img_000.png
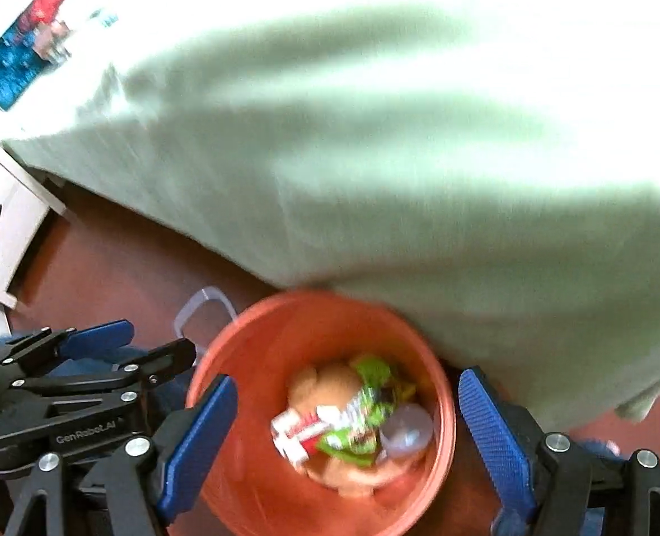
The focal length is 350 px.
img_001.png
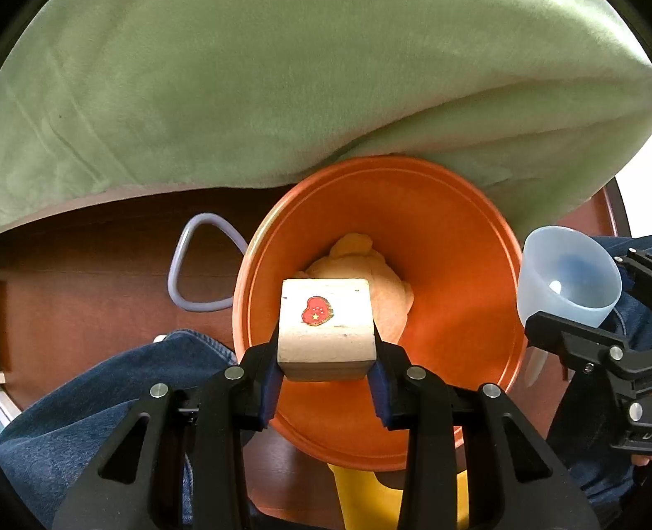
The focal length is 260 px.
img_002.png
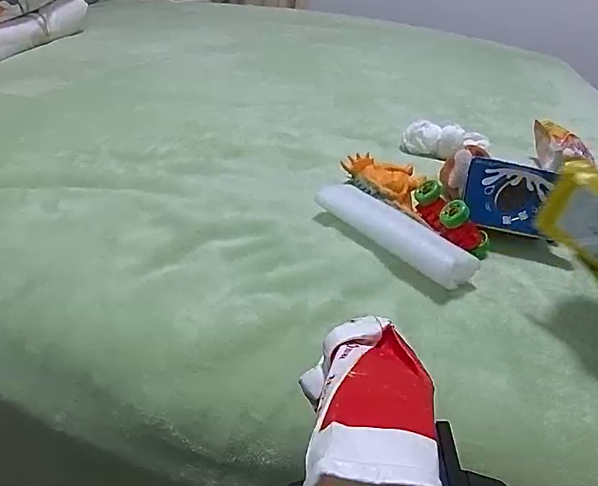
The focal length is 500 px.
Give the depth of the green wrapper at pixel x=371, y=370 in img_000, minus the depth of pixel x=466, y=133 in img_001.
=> 251 mm
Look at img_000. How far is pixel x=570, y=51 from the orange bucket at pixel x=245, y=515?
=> 374 mm
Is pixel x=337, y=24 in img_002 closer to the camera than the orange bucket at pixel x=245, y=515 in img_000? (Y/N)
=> N
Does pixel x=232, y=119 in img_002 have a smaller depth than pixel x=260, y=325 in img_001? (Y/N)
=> N
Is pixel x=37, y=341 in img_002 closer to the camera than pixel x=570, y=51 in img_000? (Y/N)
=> N
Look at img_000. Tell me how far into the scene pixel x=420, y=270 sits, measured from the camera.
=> 161 mm
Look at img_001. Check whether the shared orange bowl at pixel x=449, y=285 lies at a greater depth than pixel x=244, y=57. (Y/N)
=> Y
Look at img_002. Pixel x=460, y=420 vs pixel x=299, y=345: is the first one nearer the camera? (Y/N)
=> Y
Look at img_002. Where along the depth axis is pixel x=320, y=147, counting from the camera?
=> 479 mm
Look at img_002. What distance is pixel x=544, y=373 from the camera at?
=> 226 mm
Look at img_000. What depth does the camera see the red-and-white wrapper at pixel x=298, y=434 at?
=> 351 mm
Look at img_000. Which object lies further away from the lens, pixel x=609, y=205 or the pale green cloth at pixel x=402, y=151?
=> the pale green cloth at pixel x=402, y=151
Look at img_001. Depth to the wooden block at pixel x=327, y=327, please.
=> 89 mm
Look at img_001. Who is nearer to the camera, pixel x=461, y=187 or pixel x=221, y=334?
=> pixel x=461, y=187
